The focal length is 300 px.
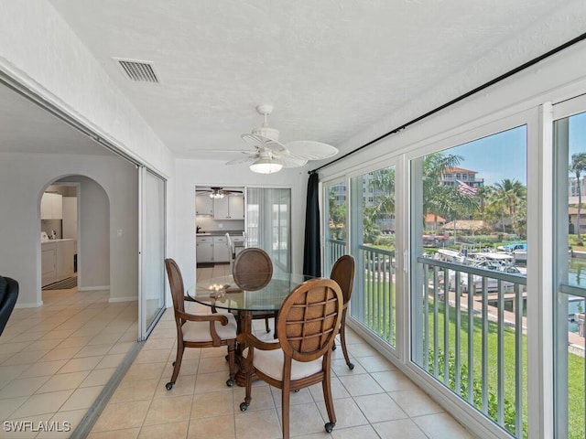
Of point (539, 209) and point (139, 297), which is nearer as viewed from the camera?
point (539, 209)

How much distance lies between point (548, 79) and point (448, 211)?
3.27 ft

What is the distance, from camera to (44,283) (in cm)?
555

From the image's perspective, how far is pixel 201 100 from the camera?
2416mm

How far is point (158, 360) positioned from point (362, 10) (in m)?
3.15

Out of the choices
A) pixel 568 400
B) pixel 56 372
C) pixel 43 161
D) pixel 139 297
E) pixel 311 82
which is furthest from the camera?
pixel 43 161

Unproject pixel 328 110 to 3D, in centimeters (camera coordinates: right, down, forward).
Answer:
(32, -100, 270)

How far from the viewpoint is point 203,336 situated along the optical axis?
7.70 feet

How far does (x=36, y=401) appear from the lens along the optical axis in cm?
217

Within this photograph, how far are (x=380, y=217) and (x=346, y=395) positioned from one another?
1.69 m

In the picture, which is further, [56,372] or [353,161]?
[353,161]

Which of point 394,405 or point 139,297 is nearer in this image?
point 394,405

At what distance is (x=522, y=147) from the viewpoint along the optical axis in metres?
1.62

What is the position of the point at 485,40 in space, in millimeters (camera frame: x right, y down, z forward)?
(1046, -972, 1607)

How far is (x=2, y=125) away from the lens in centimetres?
313

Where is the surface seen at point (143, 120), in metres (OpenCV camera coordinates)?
(-1.45, -0.96, 2.87)

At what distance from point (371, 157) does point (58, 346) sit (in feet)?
12.5

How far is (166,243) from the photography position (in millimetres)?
4258

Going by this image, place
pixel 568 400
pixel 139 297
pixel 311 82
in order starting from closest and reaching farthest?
pixel 568 400 → pixel 311 82 → pixel 139 297

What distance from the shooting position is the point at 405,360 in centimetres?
260

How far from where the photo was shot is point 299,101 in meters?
2.46

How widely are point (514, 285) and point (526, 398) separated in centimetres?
62

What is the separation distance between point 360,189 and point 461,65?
71.2 inches
